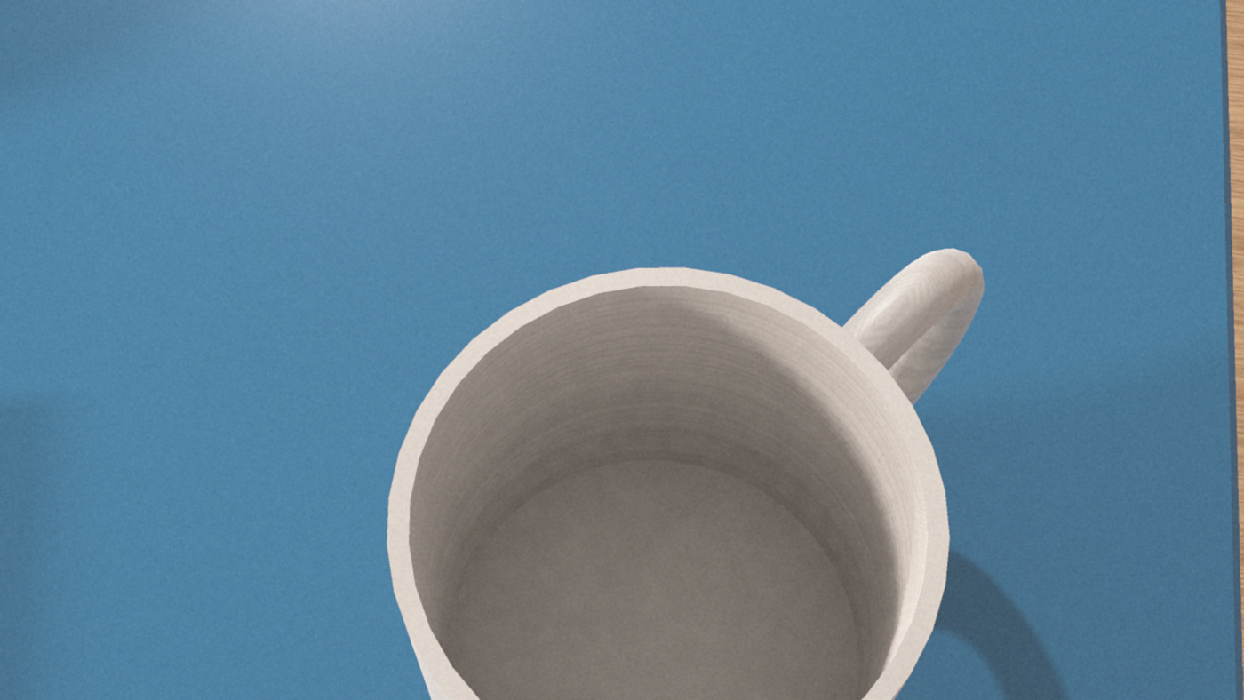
Measured in 3D, the distance from point column 1100, row 664 to the mug near column 681, row 493 is 8 cm.
In this image, the depth of point column 708, row 407 is roughly 31 cm.
The distance separating point column 625, row 271 and point column 158, row 156 is roughly 14 cm.
Between point column 578, row 375 and point column 406, row 556, the distance is 5 cm.
The estimated depth of the mug near column 681, row 493 from the camera is 33 cm.
Out of point column 578, row 375 and point column 406, row 556, the one further from the camera is point column 578, row 375.
Along the camera's viewing axis, point column 158, row 156 is 37 cm out.
